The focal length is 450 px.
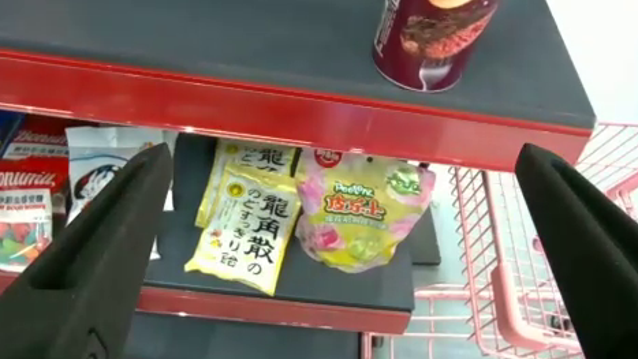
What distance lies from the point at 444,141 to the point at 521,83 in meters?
0.072

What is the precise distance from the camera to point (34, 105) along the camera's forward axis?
0.296 metres

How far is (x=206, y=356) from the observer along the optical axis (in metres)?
0.953

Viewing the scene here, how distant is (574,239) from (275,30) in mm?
271

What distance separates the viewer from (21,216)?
24.44 inches

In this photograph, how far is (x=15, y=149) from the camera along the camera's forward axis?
68.0 centimetres

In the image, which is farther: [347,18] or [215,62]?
[347,18]

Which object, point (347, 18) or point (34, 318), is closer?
point (34, 318)

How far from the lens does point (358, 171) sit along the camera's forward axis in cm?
57.0

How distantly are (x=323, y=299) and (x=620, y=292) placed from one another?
59.3 centimetres

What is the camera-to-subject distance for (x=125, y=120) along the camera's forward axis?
303 mm

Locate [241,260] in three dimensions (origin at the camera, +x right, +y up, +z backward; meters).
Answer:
(-0.113, -0.117, -0.643)

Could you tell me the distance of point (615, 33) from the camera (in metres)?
2.129

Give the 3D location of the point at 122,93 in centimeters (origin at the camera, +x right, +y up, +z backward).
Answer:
(-13.1, 5.7, -29.3)

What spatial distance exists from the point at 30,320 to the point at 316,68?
0.846 feet

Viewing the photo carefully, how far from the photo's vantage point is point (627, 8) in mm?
2259

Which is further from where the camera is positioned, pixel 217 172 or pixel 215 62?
pixel 217 172

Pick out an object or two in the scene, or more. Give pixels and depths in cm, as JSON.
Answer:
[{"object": "green pouch", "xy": [358, 208], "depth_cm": 59.1}]
